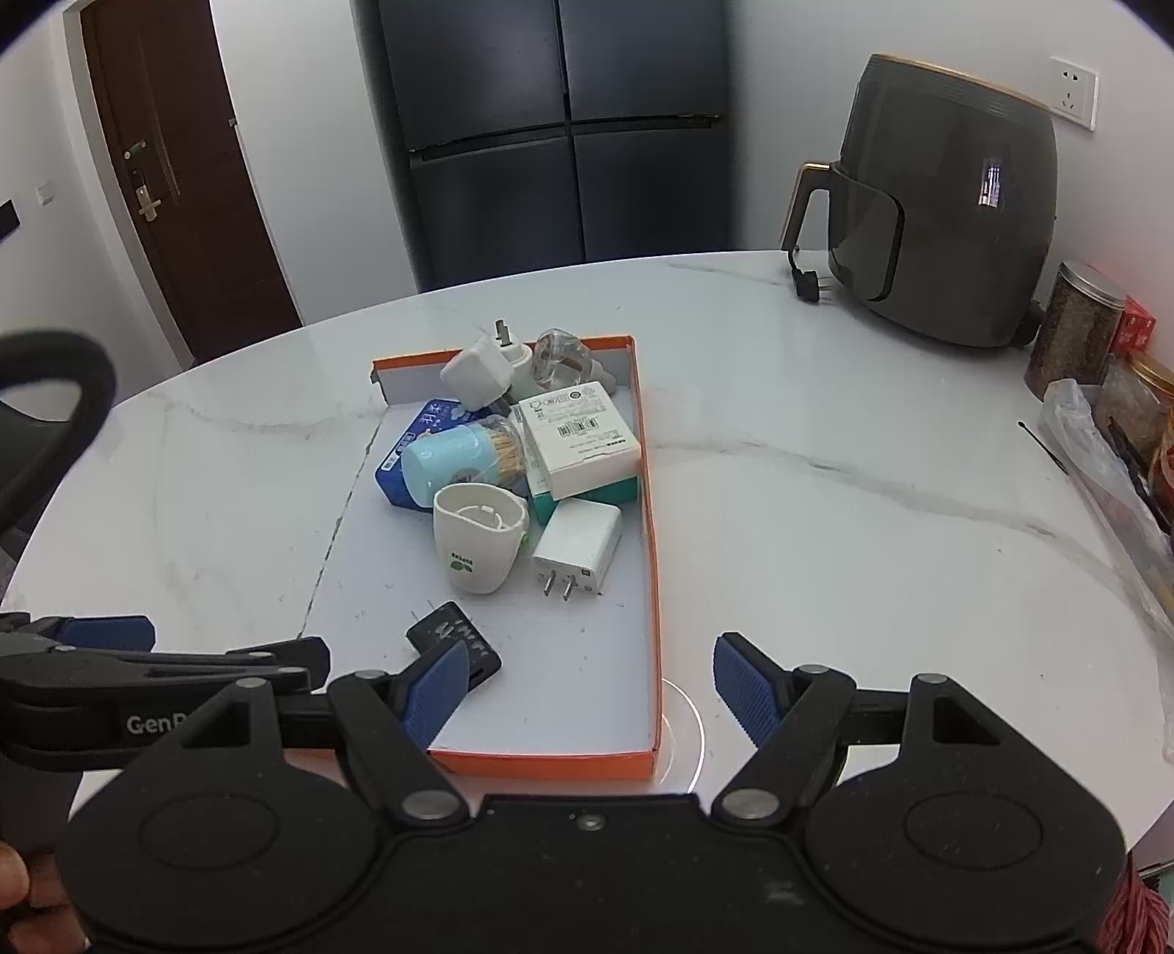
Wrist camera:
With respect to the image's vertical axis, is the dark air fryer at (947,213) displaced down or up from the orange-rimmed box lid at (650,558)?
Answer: Up.
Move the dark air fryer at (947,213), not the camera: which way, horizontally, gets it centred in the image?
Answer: Left.
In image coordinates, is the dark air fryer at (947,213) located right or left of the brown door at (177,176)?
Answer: Right.
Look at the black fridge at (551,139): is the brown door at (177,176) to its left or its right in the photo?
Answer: Left.
